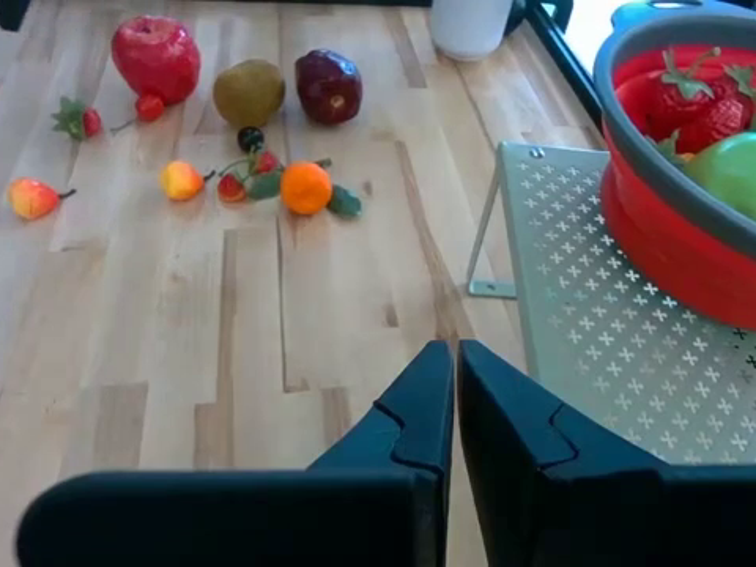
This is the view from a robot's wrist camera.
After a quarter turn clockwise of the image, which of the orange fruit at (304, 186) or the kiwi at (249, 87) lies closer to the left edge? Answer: the orange fruit
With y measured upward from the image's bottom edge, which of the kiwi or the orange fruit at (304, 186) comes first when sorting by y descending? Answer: the kiwi
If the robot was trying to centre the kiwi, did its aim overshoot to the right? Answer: yes
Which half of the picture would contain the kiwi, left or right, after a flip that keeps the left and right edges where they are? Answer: left
